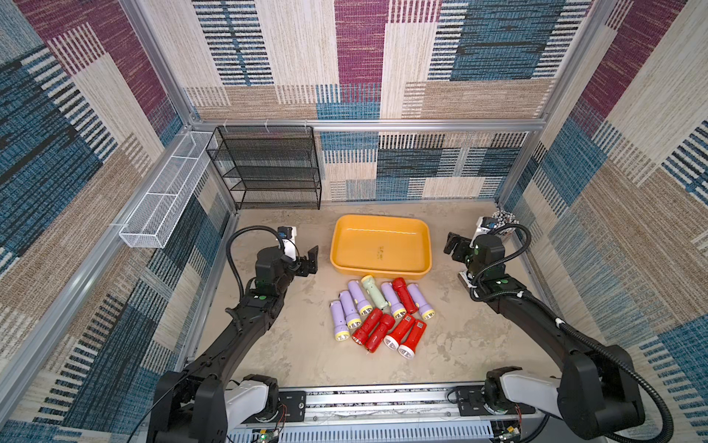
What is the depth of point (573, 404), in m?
0.434
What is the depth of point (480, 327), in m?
0.884
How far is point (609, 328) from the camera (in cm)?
73.9
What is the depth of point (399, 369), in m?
0.810
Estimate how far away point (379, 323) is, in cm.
87.0
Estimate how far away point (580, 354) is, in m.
0.431
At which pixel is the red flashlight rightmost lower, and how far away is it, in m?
(406, 349), 0.798 m
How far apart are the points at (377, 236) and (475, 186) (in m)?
0.497
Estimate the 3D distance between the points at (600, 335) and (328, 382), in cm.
76.5
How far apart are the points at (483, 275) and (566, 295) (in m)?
0.454
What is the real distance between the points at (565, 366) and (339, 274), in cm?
67.6
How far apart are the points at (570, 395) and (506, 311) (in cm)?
17.9
